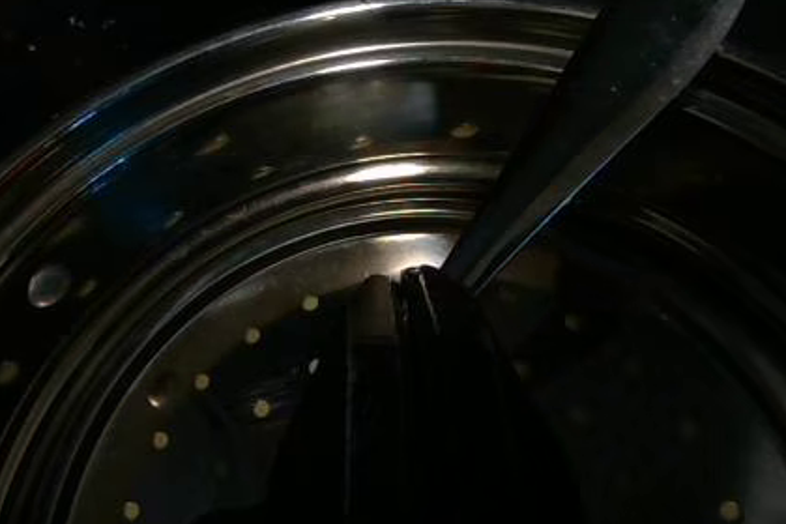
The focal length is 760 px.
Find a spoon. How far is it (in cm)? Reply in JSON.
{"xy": [607, 94], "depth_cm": 10.6}
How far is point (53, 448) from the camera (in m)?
0.148
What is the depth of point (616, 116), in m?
0.106
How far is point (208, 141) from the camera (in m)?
0.153
